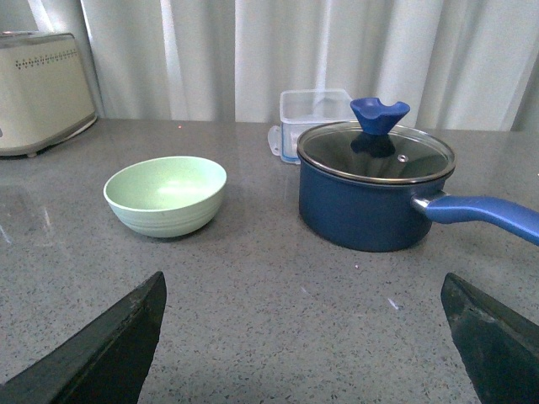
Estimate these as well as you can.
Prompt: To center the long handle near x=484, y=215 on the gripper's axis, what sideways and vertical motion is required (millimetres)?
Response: Go 157 mm right and 65 mm down.

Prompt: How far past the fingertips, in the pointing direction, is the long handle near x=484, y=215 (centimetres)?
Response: 14.4 cm.

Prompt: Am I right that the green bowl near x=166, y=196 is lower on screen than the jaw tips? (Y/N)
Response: N.

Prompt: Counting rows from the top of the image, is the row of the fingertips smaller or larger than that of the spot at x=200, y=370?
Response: The row number is smaller for the fingertips.

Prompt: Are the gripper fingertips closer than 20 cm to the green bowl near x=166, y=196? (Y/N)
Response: N

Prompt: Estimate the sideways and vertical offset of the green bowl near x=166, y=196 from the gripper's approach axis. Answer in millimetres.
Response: Move the gripper 142 mm left and 135 mm down.

